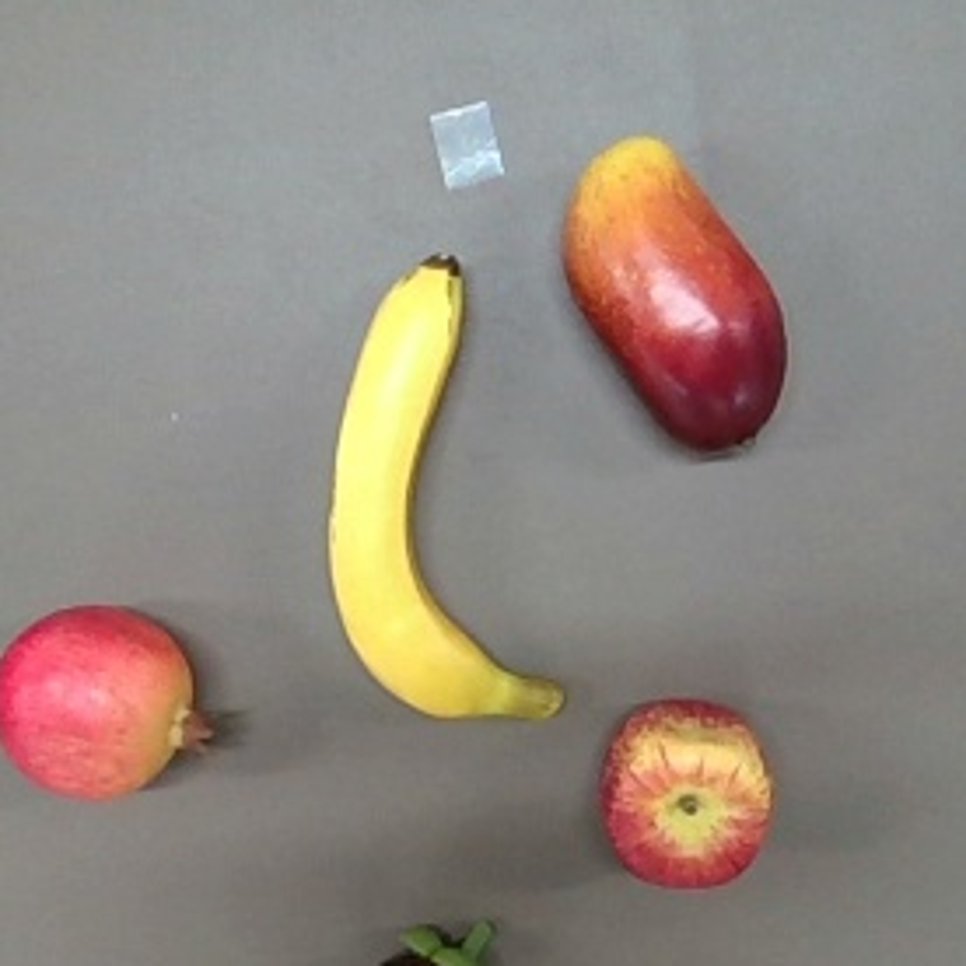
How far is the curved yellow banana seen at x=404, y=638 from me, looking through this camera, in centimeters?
53.9 centimeters
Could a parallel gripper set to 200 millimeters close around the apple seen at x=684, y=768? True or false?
true
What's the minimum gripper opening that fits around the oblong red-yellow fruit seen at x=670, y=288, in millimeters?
61 millimeters
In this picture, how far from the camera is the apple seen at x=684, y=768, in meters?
0.511 meters
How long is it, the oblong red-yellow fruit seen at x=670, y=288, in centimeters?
11.7 centimeters
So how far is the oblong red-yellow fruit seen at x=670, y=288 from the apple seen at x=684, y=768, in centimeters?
17.7 centimeters
